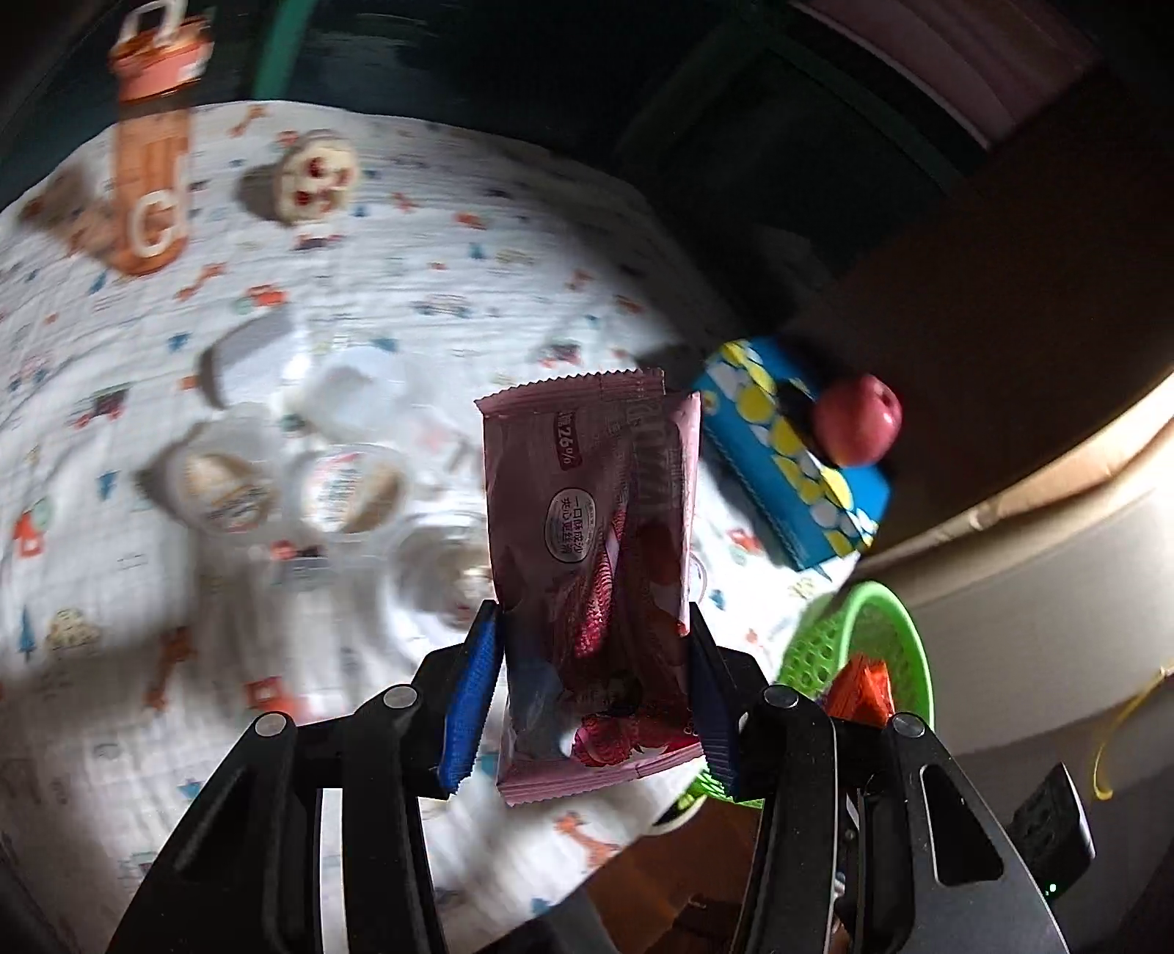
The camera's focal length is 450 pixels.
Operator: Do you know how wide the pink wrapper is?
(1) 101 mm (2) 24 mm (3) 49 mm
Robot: 3
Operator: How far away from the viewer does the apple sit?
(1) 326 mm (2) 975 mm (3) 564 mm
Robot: 1
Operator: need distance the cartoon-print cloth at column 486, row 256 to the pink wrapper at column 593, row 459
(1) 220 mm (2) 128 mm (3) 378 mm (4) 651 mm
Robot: 3
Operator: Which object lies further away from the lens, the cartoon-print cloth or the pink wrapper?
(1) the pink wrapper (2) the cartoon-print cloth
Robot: 2
